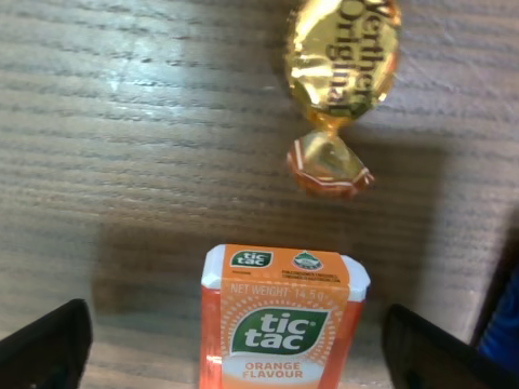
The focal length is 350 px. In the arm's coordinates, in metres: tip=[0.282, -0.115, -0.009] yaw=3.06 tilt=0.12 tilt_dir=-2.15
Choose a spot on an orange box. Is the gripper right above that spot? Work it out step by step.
Orange box: at (282, 308)
Where the gripper would land: (230, 325)
Error right in the image ≈ 0.013 m
Error up in the image ≈ 0.013 m
Image right, in the arm's axes = (cos(yaw), sin(yaw)) = (cos(3.06), sin(3.06)) = (-0.997, 0.082)
Image up, in the arm's axes = (-sin(yaw), cos(yaw)) = (-0.082, -0.997)
Move = error right × image right + error up × image up = 0.013 × (-0.997, 0.082) + 0.013 × (-0.082, -0.997) = (-0.014, -0.012) m
New position = tip + move = (0.282, -0.115) + (-0.014, -0.012) = (0.268, -0.127) m
Length of the move = √((-0.014)² + (-0.012)²) = 0.018 m
Lined up (within 0.02 m)? 0.018 < 0.02, so yes
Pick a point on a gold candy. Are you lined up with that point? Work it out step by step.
Gold candy: at (336, 58)
Where the gripper would land: (230, 325)
Error right in the image ≈ 0.022 m
Error up in the image ≈ 0.068 m
Image right, in the arm's axes = (cos(yaw), sin(yaw)) = (cos(3.06), sin(3.06)) = (-0.997, 0.082)
Image up, in the arm's axes = (-sin(yaw), cos(yaw)) = (-0.082, -0.997)
Move = error right × image right + error up × image up = 0.022 × (-0.997, 0.082) + 0.068 × (-0.082, -0.997) = (-0.028, -0.066) m
New position = tip + move = (0.282, -0.115) + (-0.028, -0.066) = (0.254, -0.181) m
Length of the move = √((-0.028)² + (-0.066)²) = 0.072 m
Lined up (within 0.02 m)? 0.072 ≥ 0.02, so no
